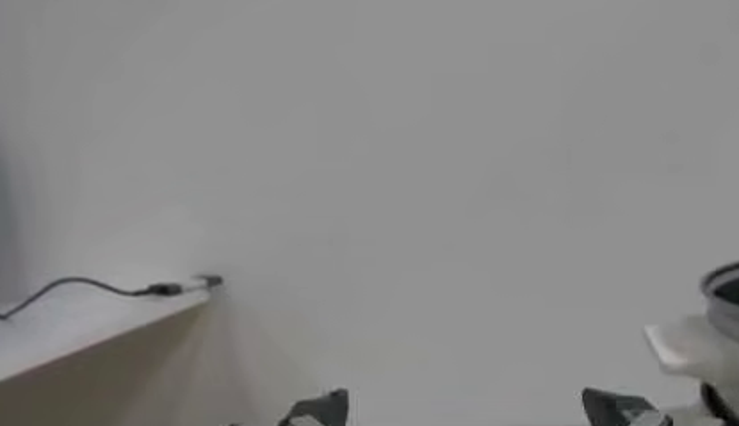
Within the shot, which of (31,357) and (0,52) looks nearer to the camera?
(31,357)

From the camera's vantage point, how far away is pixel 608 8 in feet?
1.998

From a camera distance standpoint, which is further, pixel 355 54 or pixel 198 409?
pixel 198 409

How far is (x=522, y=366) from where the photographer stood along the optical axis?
2.137 feet

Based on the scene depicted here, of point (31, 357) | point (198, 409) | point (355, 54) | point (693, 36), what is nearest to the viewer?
point (31, 357)

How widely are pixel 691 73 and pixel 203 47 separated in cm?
54.8

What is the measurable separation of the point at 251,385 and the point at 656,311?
19.31 inches

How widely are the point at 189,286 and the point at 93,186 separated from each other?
0.194 metres

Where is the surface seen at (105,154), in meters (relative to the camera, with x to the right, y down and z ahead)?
(-0.321, -0.070, 0.766)

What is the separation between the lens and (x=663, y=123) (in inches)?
23.69

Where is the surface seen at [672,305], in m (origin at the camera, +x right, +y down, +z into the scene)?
(0.335, 0.101, 0.607)

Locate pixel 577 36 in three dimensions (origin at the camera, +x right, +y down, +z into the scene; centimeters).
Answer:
(22.3, -18.8, 61.9)

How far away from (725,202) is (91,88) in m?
0.751

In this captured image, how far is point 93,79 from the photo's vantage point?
76.6 centimetres

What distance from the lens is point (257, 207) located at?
72.0cm

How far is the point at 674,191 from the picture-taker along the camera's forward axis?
1.975 feet

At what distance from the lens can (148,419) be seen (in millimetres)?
767

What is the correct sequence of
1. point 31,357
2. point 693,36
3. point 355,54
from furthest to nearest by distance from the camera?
point 355,54 > point 693,36 > point 31,357

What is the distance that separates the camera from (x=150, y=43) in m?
0.744

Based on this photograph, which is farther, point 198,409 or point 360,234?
point 198,409

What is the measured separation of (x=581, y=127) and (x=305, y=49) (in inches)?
12.73

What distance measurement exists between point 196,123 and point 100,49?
15.1cm

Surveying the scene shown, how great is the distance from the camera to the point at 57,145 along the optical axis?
2.567 feet
